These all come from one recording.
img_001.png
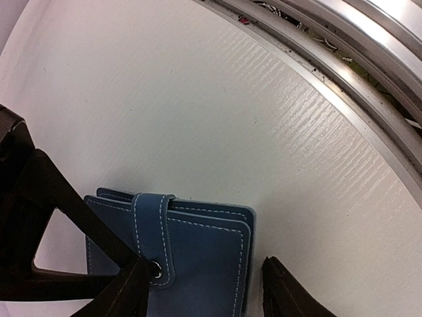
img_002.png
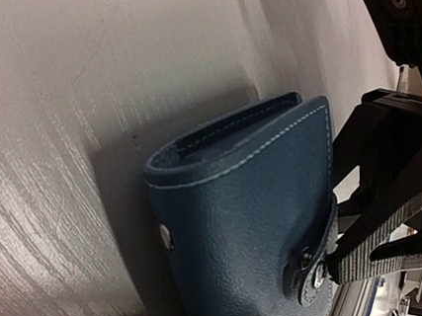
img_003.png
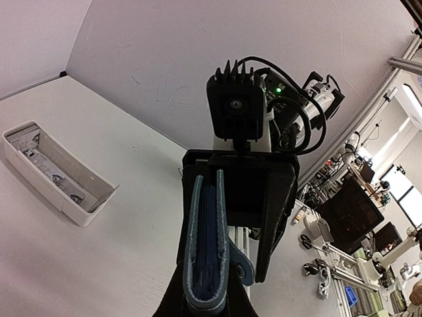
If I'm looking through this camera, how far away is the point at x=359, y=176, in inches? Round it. 102 in
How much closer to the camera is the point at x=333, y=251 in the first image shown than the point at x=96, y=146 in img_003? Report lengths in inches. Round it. 19 in
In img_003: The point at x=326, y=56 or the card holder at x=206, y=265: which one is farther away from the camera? The point at x=326, y=56
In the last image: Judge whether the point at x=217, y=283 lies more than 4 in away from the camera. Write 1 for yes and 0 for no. 0
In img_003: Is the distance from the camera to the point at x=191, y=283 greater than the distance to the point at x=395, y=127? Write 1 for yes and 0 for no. 0
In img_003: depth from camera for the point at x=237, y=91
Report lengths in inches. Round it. 5 in
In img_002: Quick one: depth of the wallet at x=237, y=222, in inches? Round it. 3 in
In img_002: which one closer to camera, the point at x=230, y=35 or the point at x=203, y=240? The point at x=203, y=240
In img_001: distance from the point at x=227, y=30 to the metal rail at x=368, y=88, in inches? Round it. 3 in
